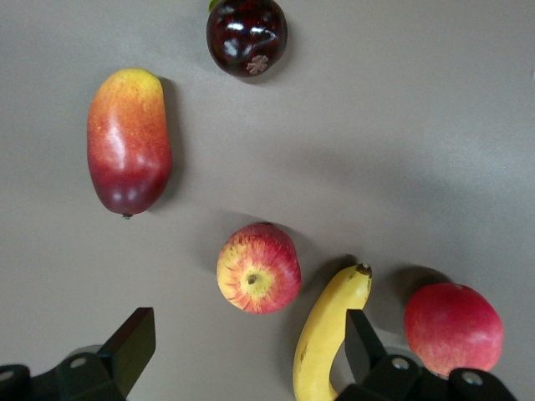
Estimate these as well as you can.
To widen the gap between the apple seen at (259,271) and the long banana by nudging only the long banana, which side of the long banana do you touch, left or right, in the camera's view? left
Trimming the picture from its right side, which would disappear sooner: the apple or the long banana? the long banana
